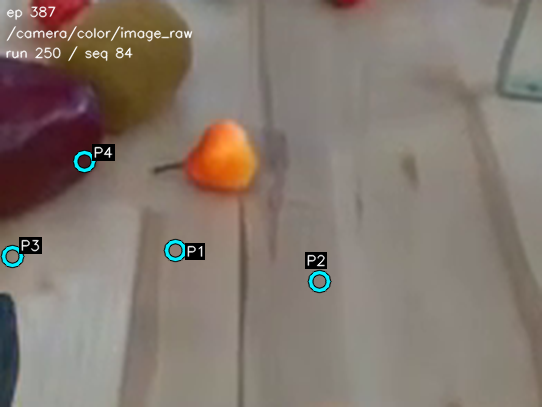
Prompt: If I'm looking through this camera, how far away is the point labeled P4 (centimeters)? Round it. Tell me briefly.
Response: Roughly 38 centimetres.

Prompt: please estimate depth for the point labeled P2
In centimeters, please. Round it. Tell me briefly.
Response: Close to 38 centimetres.

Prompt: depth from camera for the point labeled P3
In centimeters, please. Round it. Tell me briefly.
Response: 37 centimetres.

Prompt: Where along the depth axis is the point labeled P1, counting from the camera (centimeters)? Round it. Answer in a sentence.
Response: It's roughly 39 centimetres from the lens.

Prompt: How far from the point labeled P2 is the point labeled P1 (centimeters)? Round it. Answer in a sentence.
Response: I'd say 6 centimetres.

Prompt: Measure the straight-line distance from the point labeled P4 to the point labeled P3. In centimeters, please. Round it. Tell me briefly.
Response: Just about 5 centimetres.

